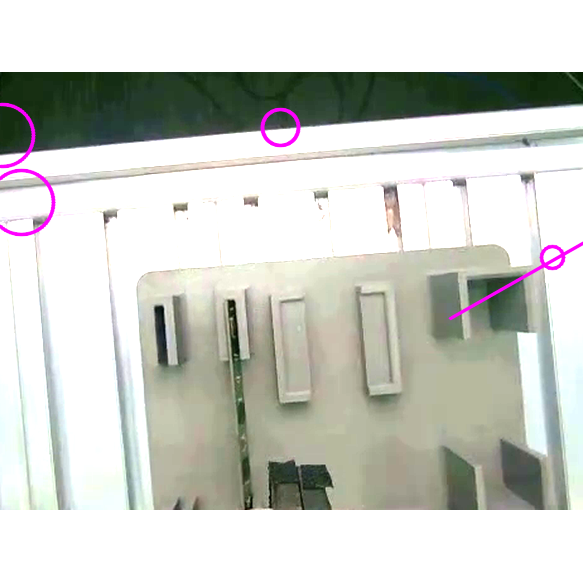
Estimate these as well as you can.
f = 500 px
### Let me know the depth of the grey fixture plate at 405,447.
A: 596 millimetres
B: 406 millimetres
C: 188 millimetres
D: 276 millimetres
D

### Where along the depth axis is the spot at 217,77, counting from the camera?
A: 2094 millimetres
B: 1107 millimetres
B

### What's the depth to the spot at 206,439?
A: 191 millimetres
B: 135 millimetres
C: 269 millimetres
C

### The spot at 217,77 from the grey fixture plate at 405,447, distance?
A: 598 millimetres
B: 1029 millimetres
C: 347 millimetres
B

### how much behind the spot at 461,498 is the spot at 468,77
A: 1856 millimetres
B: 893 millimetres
B

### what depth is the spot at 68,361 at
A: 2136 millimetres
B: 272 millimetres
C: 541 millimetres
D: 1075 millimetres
B

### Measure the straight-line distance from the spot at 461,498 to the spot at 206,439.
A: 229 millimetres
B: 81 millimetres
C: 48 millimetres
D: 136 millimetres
D

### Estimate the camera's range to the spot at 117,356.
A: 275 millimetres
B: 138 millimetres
A

